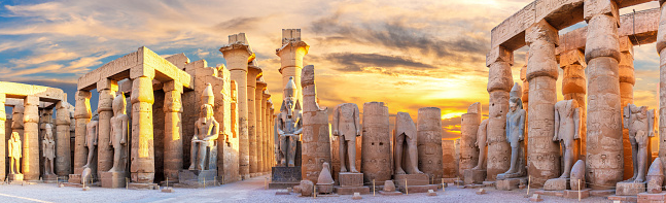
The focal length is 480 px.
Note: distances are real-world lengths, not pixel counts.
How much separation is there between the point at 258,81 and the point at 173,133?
43.4 feet

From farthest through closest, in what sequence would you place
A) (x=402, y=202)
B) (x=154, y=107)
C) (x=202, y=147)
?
(x=154, y=107) → (x=202, y=147) → (x=402, y=202)

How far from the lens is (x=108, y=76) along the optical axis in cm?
2060

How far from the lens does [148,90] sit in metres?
19.1

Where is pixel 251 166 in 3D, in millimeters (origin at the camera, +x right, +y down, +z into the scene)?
(-4963, 3952, 29061)

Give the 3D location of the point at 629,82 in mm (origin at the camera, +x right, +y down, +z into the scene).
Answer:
(10822, -673, 17645)

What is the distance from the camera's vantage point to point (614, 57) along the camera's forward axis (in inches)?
542

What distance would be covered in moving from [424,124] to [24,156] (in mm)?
20461

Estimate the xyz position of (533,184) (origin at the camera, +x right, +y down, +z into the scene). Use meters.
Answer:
(6.33, 2.64, 15.18)

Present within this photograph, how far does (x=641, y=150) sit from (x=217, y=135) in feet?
49.9

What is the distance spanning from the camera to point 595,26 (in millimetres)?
13922

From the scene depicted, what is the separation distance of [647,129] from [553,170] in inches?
114

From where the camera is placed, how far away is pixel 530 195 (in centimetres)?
1385

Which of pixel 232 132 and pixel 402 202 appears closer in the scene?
pixel 402 202

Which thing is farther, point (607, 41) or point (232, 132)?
point (232, 132)

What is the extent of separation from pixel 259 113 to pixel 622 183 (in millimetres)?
23988

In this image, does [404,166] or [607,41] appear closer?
[607,41]

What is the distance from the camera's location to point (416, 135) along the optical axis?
16913 millimetres

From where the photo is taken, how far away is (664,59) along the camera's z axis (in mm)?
12821

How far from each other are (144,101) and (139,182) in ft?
10.5

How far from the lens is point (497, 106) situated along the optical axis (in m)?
17.7

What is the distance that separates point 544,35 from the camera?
15.7 m

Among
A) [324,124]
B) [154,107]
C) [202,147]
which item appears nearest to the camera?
[324,124]
